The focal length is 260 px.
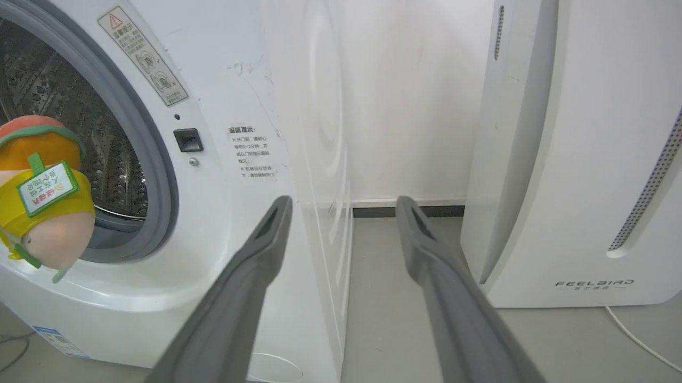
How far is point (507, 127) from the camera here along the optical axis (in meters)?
0.411

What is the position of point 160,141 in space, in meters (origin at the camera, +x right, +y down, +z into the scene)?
(-0.173, -0.048, 0.251)

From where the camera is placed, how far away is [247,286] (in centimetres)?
7.0

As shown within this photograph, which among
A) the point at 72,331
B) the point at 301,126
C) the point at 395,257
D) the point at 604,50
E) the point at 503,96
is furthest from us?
the point at 395,257

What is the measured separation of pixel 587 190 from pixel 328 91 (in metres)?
0.425

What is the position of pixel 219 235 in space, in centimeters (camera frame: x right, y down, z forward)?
(-13.8, 5.2, 30.3)

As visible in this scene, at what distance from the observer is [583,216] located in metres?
0.397

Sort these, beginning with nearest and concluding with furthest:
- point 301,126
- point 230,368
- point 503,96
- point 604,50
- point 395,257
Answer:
1. point 230,368
2. point 301,126
3. point 604,50
4. point 503,96
5. point 395,257

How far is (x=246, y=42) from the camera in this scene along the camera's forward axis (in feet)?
0.584

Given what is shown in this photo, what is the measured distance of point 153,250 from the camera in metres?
0.339

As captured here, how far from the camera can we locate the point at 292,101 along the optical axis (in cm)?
23.3

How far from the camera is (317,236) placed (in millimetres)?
314

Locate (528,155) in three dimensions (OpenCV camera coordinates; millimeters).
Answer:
(296, -56, 402)

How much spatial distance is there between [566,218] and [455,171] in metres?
0.371

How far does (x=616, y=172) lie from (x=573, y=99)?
137 millimetres

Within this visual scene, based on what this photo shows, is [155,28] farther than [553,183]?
No

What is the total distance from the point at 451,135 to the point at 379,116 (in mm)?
202

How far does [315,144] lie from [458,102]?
1.650 ft

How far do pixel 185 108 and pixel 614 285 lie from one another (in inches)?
29.91

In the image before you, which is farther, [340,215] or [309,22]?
[340,215]

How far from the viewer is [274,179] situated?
0.233 metres

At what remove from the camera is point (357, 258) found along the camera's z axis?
748 millimetres

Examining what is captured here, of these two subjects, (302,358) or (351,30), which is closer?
(302,358)
